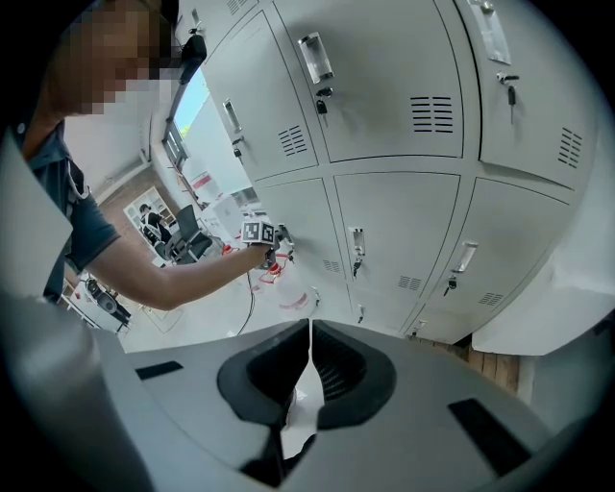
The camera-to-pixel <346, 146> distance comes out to 25 centimetres.
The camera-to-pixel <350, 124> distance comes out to 22 centimetres.
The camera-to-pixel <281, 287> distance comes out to 86 centimetres.
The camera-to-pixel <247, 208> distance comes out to 191 centimetres.
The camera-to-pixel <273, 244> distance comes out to 45 centimetres.
